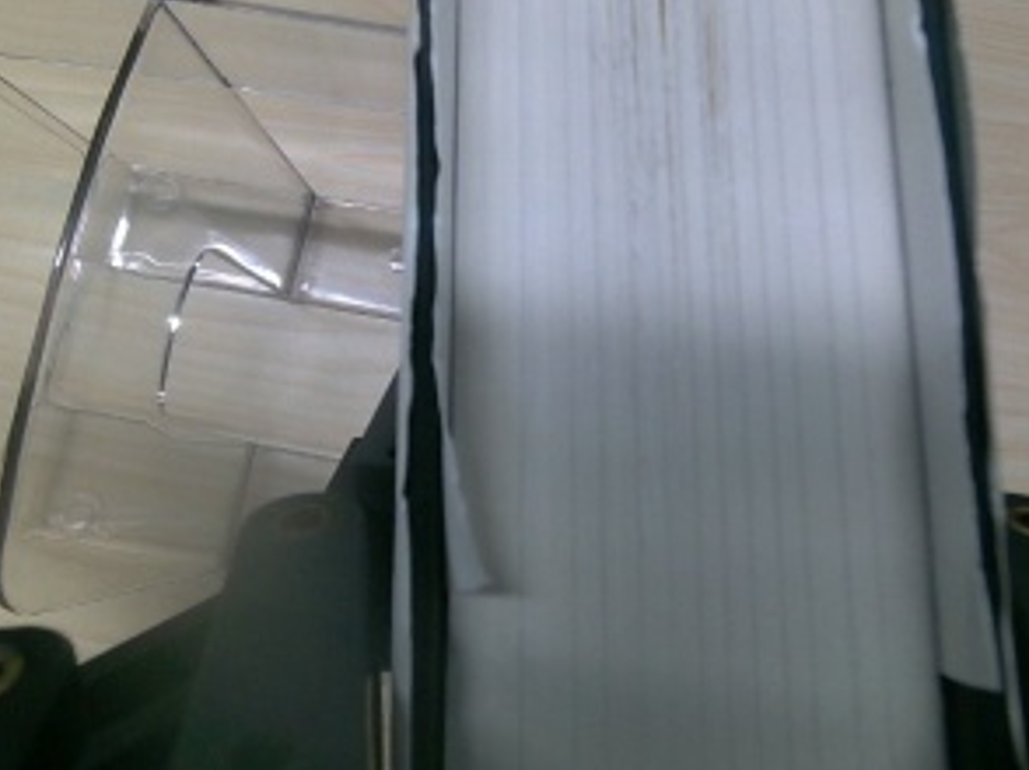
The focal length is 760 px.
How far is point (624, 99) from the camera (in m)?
0.07
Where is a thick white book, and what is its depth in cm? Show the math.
Position in the image: (705, 575)
Edges: (407, 350), (978, 350)
Span in the image = 978 - 407 = 571 px
Real span ≈ 4.9 cm
Distance from the camera = focal length × real span / span in the image = 760 × 4.9 / 571 = 6.5 cm
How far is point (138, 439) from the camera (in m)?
0.28
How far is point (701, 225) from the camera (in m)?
0.07
